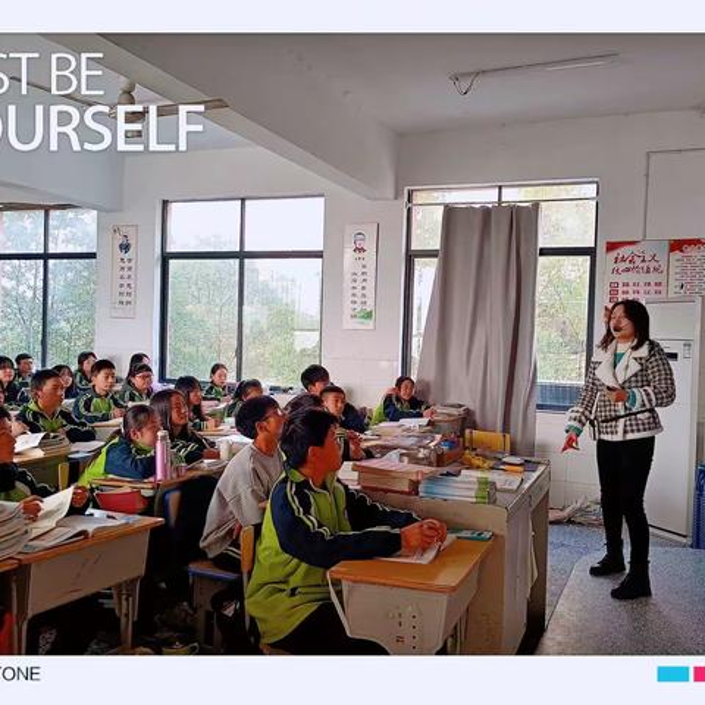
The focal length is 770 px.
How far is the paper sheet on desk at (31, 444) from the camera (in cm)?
347.5
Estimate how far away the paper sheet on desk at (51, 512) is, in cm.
218.8
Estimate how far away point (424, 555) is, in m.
2.041
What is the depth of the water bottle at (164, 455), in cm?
292.0
